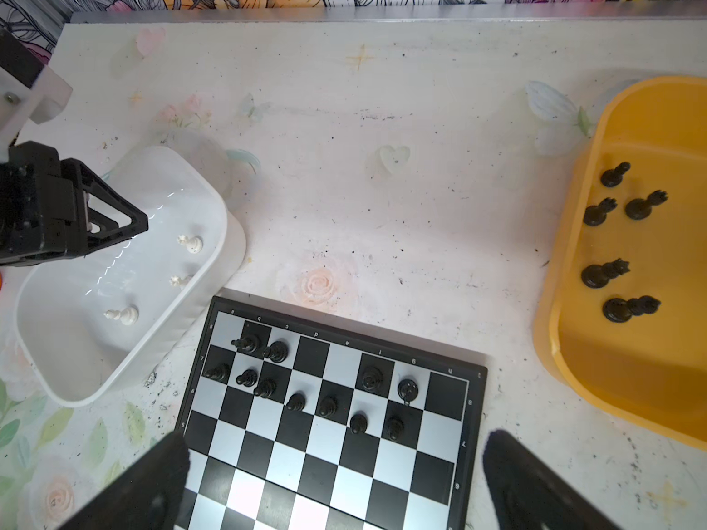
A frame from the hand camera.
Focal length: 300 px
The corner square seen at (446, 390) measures 3.2 cm across.
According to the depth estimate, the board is 28.3 cm from the camera.
